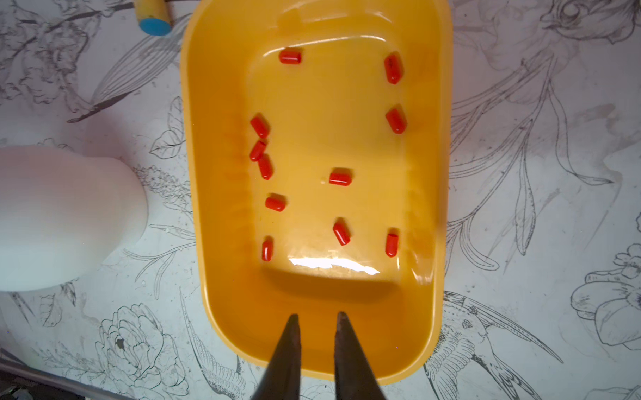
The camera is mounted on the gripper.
Work out how far point (418, 98) is from the yellow tray at (189, 132). Use centimeters.
Close to 16.2 cm.
How far off is the yellow tray at (189, 132) from whoever took this picture, in centimeters?
16.1 cm.
Let me know the depth of point (320, 389). Use centimeters.
Roughly 24.8 cm.
What's the camera depth reading for point (363, 236), in centimeters?
I'd say 21.0 cm.
Quick one: depth of point (318, 309), in centimeters?
The depth is 21.7 cm.
Are the camera and point (418, 98) separated by more than 30 cm?
no
How far does the camera sit from point (413, 140), in centimeters?
Roughly 18.1 cm.
Compute the depth of point (120, 374) in camera coordinates. Use centimeters.
Roughly 31.2 cm.
